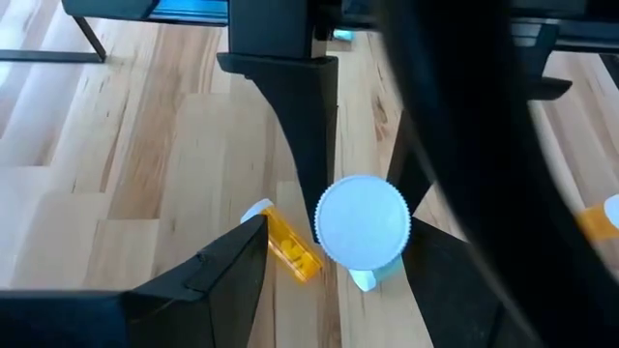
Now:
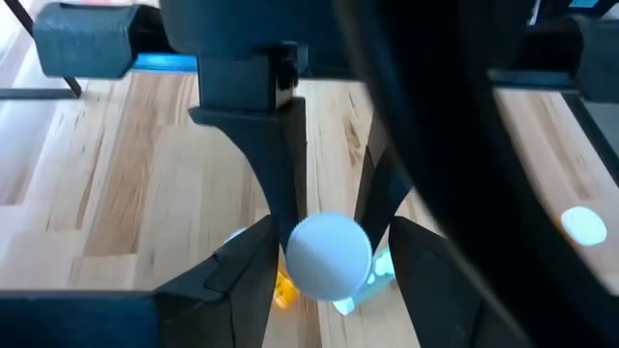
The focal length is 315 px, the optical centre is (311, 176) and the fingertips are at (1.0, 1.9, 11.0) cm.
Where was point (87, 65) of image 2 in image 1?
[109, 4]
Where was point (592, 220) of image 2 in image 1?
out of view
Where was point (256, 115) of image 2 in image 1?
[291, 60]
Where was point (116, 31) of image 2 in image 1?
out of view
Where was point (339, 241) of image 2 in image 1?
[372, 208]
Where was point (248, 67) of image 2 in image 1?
[283, 7]
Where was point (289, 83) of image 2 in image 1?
[326, 34]
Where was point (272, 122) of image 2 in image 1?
[308, 68]
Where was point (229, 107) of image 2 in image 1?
[261, 55]
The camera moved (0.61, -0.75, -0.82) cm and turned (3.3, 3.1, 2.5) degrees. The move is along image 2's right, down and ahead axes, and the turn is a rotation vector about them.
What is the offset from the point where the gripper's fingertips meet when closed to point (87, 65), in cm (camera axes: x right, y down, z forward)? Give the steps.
Match in image 1: (109, 4)
Lens distortion: small
Without the rotation = (109, 4) rotated by (-3.3, -3.1, -2.5) degrees = (83, 30)
Disparity in y = 30 - 65 = -35 px
Pixels from centre = 30 - 176 = -146 px
Depth = (focal length * move down - pixels from centre * move ahead) / disparity = (315 * (-0.75) - (-146) * (-0.82)) / (-35) = (-236.25 - 119.72) / (-35) = -355.97 / (-35) = 10.2 cm
Right of the camera ≈ -7.4 cm
Down from the camera ≈ -3.7 cm
Offset = (right, down, depth) - fingertips = (-7.4, -3.7, 10.2) - (1.0, 1.9, 11.0) = (-8.4, -5.6, -0.8) cm
Between the fingers? no
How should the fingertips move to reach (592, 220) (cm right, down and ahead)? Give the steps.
Match in image 1: out of view, so can't triangulate
Depth by eye ≈ 21.8 cm
Right of the camera ≈ 19.7 cm
Down from the camera ≈ 3.1 cm
Offset = (right, down, depth) - fingertips = (19.7, 3.1, 21.8) - (1.0, 1.9, 11.0) = (18.7, 1.2, 10.8) cm
Between the fingers? no
